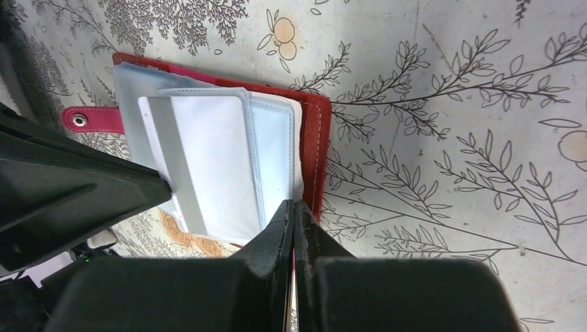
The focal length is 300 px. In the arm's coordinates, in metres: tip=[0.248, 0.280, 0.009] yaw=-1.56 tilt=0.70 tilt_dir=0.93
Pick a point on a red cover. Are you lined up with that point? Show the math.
Red cover: pixel (104, 121)
Going straight down, the gripper lands at: (301, 200)
Offset right in the picture ≈ -0.169 m
Offset up in the picture ≈ 0.016 m
Picture right, in the arm's axes = (cos(yaw), sin(yaw)) = (cos(-1.56), sin(-1.56)) = (0.011, -1.000)
Picture up, in the arm's axes = (-sin(yaw), cos(yaw)) = (1.000, 0.011)
Move = offset right × picture right + offset up × picture up = -0.169 × (0.011, -1.000) + 0.016 × (1.000, 0.011) = (0.014, 0.169) m
Goal = tip + move = (0.248, 0.280) + (0.014, 0.169) = (0.262, 0.449) m
Distance to move = √(0.014² + 0.169²) = 0.170 m
Lined up (within 0.02 m)? 0.170 ≥ 0.02, so no
